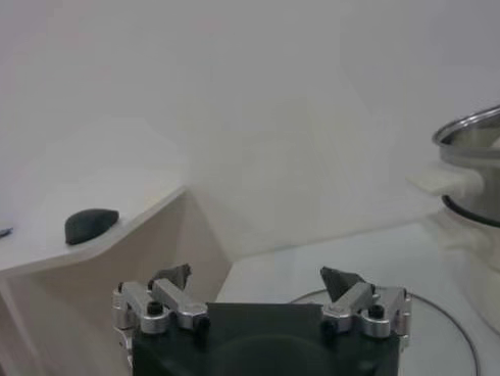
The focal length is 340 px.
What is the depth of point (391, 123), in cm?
64.8
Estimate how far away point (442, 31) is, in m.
0.585
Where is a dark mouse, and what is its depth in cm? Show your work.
Location: (89, 222)
Endpoints: (66, 232), (118, 214)
Size in the image = √((118 - 66)² + (232 - 214)²) = 55 px
True size ≈ 8.7 cm
Distance = focal length × true size / size in the image = 340 × 8.7 / 55 = 53.8 cm
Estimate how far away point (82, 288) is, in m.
0.937
